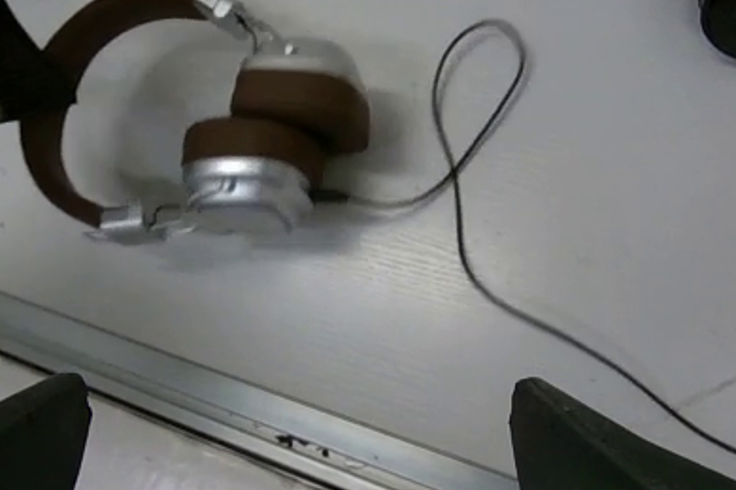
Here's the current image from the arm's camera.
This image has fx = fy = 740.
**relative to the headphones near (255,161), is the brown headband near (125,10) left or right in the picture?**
left

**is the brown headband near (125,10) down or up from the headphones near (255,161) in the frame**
up

